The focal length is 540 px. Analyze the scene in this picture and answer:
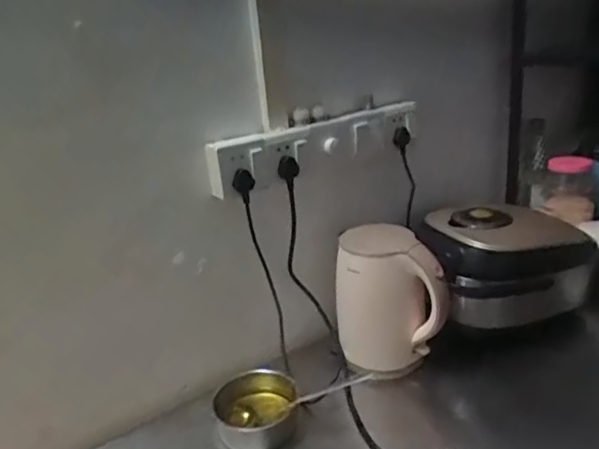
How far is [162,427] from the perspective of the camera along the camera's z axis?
0.879m

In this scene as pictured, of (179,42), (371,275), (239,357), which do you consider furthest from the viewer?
(239,357)

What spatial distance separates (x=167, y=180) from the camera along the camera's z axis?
873 mm

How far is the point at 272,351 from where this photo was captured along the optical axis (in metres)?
0.956

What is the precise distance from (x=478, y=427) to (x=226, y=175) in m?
0.600

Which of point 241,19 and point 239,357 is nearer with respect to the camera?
point 241,19

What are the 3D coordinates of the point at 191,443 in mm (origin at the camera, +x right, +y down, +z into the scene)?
(-171, 344, 848)

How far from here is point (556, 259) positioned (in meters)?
0.925

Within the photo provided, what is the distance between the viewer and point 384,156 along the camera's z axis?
950mm

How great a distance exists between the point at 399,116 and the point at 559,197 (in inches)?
16.81

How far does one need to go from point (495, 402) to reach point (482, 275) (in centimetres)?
22.0

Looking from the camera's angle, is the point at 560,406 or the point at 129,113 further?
the point at 560,406

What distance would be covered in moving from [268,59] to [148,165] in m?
0.255

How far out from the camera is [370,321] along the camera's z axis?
0.900 meters

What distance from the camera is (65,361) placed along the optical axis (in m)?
0.860

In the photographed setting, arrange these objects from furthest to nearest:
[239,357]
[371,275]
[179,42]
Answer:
[239,357], [371,275], [179,42]

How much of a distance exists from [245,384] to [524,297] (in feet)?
1.607

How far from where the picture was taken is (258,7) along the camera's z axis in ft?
2.737

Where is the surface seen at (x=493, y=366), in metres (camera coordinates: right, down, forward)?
(0.333, 0.243, 0.924)

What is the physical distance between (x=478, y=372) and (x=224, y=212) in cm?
51.0

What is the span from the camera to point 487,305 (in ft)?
2.951

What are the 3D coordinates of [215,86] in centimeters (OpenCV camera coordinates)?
(-13.2, -21.8, 84.7)

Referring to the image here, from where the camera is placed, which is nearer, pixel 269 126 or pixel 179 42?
pixel 179 42
